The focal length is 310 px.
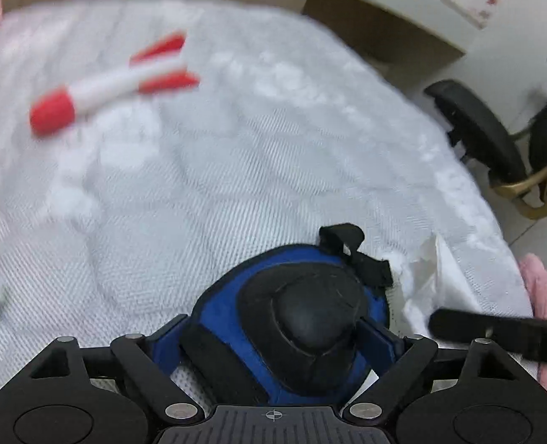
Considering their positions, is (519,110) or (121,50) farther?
(519,110)

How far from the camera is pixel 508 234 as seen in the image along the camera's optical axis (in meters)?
0.95

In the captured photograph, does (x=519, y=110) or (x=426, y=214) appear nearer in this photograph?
(x=426, y=214)

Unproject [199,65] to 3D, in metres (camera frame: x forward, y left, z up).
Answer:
(0.338, 0.088, 0.190)

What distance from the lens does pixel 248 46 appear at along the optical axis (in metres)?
0.42

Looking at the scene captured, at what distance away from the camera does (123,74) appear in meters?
0.23

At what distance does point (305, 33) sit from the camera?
0.57 meters

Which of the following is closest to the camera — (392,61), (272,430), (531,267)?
(272,430)

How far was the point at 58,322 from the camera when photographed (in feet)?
0.43

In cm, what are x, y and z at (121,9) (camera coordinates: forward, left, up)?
(43.1, 27.8, 40.0)

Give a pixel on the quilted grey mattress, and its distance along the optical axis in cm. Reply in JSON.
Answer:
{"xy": [231, 186], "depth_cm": 22.8}

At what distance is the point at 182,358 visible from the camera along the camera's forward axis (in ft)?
0.43

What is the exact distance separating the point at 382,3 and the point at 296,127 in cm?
90.6

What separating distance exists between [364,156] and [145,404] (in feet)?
0.99

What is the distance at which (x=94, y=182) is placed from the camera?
0.627 ft

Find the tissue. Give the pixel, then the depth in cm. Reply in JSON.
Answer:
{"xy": [432, 286], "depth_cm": 16.6}

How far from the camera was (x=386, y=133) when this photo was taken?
364 mm

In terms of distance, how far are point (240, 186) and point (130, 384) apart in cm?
17.5

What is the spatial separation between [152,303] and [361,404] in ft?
0.42
